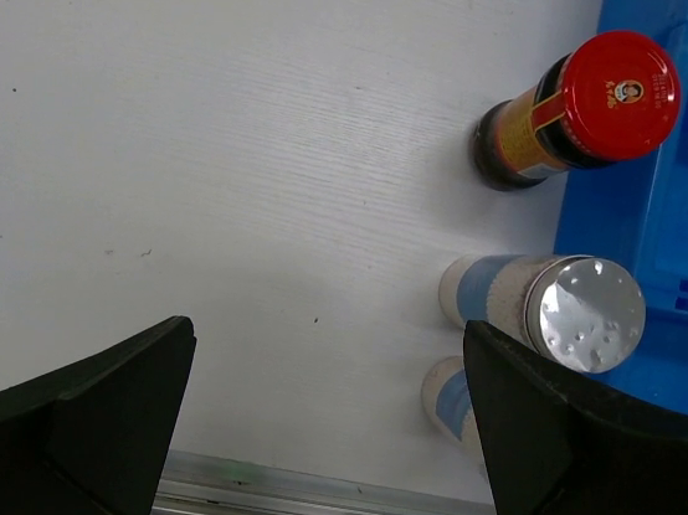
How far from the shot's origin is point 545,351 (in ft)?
0.759

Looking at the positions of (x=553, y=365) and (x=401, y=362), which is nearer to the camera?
(x=553, y=365)

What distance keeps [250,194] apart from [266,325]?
0.321ft

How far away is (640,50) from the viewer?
248 millimetres

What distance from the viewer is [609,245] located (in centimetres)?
29.9

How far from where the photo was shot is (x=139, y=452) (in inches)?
4.43

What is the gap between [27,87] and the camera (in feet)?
1.126

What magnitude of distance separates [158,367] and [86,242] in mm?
265

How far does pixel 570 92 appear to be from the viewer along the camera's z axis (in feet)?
0.801

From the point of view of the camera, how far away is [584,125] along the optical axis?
245mm

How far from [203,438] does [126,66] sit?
276mm

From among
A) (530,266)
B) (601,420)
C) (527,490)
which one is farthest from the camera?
(530,266)

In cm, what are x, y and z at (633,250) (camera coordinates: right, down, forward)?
(16.5, -0.4, 27.6)

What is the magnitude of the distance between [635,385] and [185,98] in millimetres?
417

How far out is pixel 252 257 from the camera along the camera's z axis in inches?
14.19

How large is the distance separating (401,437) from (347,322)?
101mm

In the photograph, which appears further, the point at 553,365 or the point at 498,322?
the point at 498,322

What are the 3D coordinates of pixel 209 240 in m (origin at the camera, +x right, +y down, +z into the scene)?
(-0.098, -0.012, 0.357)

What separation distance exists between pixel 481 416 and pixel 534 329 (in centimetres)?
12.0

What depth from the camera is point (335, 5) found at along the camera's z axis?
366mm

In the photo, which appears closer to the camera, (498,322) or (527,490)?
(527,490)

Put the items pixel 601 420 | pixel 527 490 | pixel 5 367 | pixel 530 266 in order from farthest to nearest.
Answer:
1. pixel 5 367
2. pixel 530 266
3. pixel 527 490
4. pixel 601 420

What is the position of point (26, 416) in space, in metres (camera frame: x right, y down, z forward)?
(-0.050, 0.025, 0.074)
